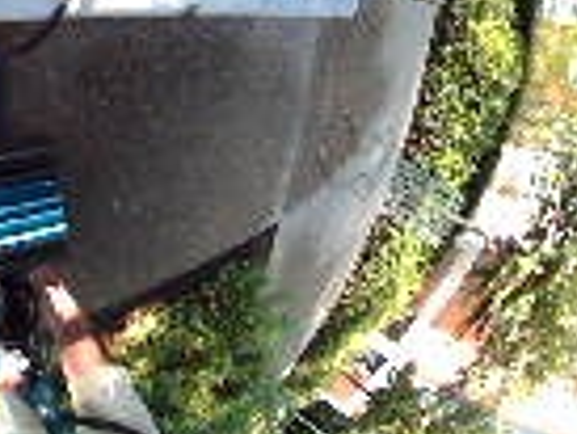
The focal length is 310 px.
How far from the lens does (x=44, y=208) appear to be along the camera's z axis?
334 mm

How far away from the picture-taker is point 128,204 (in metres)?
1.295

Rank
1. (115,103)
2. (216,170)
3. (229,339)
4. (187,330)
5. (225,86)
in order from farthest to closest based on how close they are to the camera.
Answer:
(229,339)
(187,330)
(216,170)
(225,86)
(115,103)

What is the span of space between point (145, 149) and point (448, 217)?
4370 mm

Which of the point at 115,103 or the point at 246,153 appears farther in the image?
the point at 246,153

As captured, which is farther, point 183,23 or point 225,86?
point 225,86

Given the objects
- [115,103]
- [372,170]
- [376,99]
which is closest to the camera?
[115,103]

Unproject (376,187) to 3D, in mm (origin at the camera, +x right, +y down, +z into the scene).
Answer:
(1055, -299, 4012)

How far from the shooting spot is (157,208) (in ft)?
4.731

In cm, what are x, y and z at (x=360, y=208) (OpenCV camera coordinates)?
(80.8, -6.7, 386.9)

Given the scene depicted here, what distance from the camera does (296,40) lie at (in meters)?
1.524

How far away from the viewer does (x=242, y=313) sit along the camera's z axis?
211.2 centimetres

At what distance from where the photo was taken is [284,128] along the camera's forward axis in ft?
6.032

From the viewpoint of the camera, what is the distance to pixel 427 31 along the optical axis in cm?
317.6

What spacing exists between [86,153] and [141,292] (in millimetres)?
990

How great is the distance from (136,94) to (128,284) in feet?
3.463

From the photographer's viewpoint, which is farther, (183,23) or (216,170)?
(216,170)

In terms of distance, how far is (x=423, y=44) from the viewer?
3.197 meters

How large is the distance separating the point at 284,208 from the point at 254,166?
0.615 m

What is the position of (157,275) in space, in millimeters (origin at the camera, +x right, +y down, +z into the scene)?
(-683, 360, 1756)

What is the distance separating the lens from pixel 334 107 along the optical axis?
2.192m

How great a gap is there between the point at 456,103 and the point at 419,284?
2.935 meters

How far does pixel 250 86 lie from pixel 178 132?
432mm
